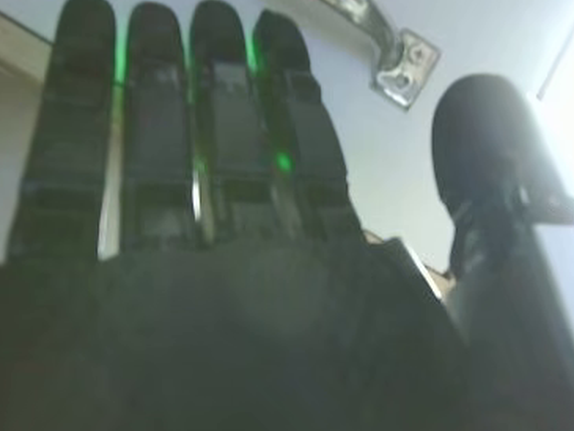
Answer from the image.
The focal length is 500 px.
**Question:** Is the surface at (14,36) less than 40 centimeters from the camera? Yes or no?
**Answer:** yes

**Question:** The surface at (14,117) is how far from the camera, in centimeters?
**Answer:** I'd say 36.0 centimeters.

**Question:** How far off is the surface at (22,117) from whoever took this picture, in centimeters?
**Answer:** It's about 36.1 centimeters away.

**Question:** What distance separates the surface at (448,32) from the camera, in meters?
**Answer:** Around 0.215 meters.

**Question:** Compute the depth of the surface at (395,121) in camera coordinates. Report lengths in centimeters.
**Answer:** The surface at (395,121) sits about 21.3 centimeters away.

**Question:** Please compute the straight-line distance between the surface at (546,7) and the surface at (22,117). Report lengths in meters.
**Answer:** Straight line: 0.337 meters.

